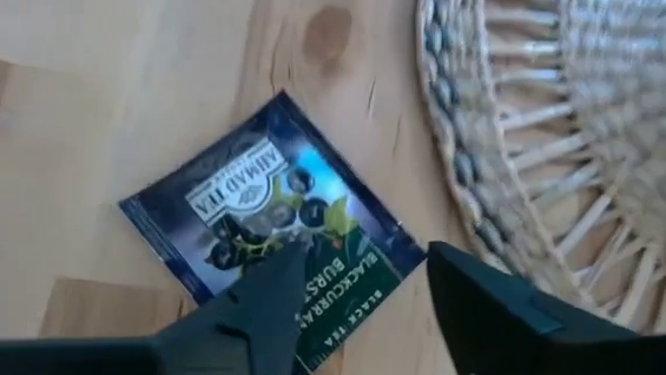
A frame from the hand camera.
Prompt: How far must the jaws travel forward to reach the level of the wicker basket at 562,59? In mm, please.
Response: Around 75 mm to go.

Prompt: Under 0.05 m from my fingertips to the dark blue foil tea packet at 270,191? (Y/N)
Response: Y.

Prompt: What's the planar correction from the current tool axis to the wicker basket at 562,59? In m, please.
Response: You'd move 0.085 m right and 0.051 m up.

